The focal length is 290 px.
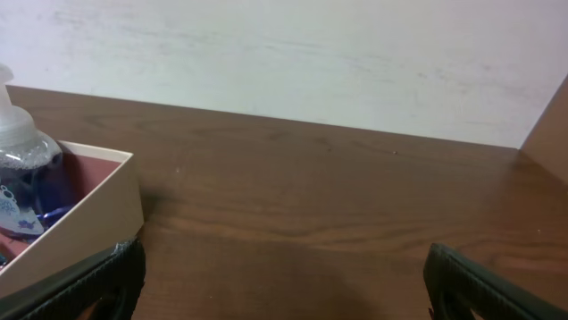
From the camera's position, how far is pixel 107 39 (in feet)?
1.753

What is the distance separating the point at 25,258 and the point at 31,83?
595 mm

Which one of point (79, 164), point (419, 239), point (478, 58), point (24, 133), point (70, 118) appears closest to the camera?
point (24, 133)

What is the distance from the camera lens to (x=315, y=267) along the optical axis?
0.986 ft

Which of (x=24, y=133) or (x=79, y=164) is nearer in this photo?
(x=24, y=133)

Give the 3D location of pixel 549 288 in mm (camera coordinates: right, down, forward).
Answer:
(291, 140, 319)

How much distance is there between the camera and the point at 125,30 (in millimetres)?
525

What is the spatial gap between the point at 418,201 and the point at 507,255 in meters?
0.119

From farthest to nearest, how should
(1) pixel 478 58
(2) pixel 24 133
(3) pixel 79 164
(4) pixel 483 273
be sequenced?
(1) pixel 478 58 → (3) pixel 79 164 → (2) pixel 24 133 → (4) pixel 483 273

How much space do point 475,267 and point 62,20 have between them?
2.277 ft

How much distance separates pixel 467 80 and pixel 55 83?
2.697ft

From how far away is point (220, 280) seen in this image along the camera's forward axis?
27.3 cm

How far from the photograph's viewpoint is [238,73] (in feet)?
1.845

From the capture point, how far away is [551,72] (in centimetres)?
54.9

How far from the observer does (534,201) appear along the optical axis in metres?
0.469

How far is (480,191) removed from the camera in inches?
18.54

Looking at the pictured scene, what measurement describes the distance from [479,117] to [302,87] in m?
0.373

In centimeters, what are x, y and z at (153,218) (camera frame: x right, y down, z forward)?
(-14.9, 6.7, 32.9)

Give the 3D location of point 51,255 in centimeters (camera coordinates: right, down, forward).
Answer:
(-15.0, 6.1, 18.4)

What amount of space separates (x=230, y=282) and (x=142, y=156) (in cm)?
25.5

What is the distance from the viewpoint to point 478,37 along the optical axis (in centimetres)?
51.9

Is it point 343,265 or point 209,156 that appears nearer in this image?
point 343,265

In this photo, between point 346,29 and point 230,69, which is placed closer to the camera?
point 346,29
